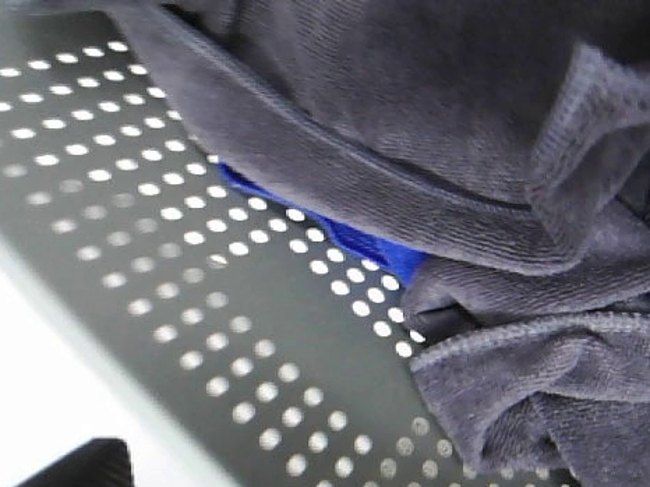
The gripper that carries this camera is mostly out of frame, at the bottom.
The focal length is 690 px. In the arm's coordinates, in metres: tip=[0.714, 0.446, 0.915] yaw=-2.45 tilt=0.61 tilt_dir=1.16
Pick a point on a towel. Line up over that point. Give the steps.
Towel: pixel (618, 211)
Spot straight below the gripper: (582, 255)
Offset right in the picture ≈ 0.001 m
Offset up in the picture ≈ 0.002 m
Picture right, in the arm's axes = (cos(yaw), sin(yaw)) = (cos(-2.45), sin(-2.45)) = (-0.770, -0.638)
Picture up, in the arm's axes = (-sin(yaw), cos(yaw)) = (0.638, -0.770)
Move = offset right × picture right + offset up × picture up = 0.001 × (-0.770, -0.638) + 0.002 × (0.638, -0.770) = (0.001, -0.002) m
Target = tip + move = (0.714, 0.446) + (0.001, -0.002) = (0.715, 0.444) m
Distance to move = √(0.001² + (-0.002)²) = 0.002 m
Lined up to begin with (within 0.02 m)? 0.002 < 0.02, so yes
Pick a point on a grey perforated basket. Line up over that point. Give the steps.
Grey perforated basket: pixel (242, 363)
Spot straight below the gripper: (582, 255)
Offset right in the picture ≈ -0.077 m
Offset up in the picture ≈ -0.035 m
Picture right, in the arm's axes = (cos(yaw), sin(yaw)) = (cos(-2.45), sin(-2.45)) = (-0.770, -0.638)
Picture up, in the arm's axes = (-sin(yaw), cos(yaw)) = (0.638, -0.770)
Move = offset right × picture right + offset up × picture up = -0.077 × (-0.770, -0.638) + (-0.035) × (0.638, -0.770) = (0.037, 0.076) m
Target = tip + move = (0.714, 0.446) + (0.037, 0.076) = (0.751, 0.522) m
Distance to move = √(0.037² + 0.076²) = 0.085 m
Lined up to begin with (within 0.02 m)? 0.085 ≥ 0.02, so no
